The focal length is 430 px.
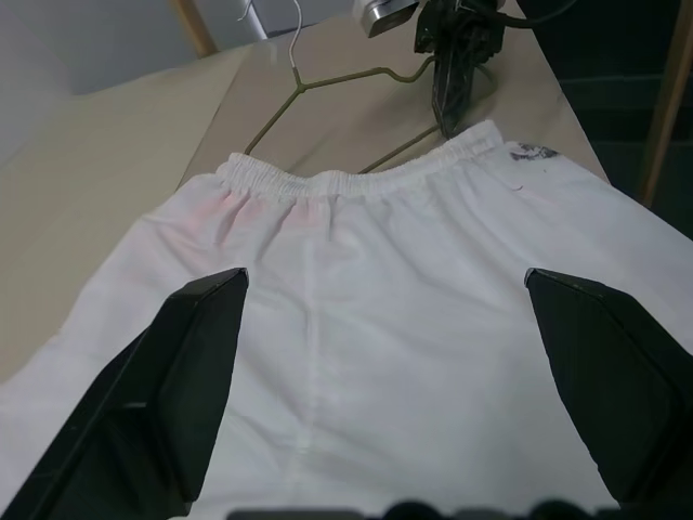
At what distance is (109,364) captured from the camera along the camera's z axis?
67 millimetres

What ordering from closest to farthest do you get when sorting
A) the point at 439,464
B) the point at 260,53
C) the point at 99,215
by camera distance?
the point at 439,464 < the point at 99,215 < the point at 260,53

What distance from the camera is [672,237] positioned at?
0.204 m

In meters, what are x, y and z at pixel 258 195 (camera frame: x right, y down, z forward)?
(-0.071, -0.054, 0.358)

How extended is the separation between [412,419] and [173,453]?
0.549 feet

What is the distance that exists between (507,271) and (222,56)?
642 millimetres

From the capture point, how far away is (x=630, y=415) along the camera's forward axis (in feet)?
0.225

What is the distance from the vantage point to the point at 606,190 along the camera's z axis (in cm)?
23.8

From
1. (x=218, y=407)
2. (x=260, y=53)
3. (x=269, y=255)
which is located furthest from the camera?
(x=260, y=53)

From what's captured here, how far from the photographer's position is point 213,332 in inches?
3.16

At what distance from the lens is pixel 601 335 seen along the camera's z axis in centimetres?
7.6

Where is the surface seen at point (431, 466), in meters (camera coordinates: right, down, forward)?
(0.041, 0.097, 0.198)

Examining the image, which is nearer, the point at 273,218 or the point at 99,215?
the point at 273,218

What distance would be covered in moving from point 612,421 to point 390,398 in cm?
15.6

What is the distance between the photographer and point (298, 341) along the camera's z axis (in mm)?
255

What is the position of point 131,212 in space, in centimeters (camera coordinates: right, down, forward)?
(-22.2, -4.9, 44.8)

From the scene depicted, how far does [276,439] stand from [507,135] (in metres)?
0.284

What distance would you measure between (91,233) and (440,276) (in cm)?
37.3

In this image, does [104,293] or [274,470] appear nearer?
[274,470]

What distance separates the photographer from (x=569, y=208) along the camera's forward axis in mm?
246

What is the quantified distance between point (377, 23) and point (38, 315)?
0.380 meters

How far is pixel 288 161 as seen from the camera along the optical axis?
0.421m

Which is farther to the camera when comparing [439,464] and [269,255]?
[269,255]
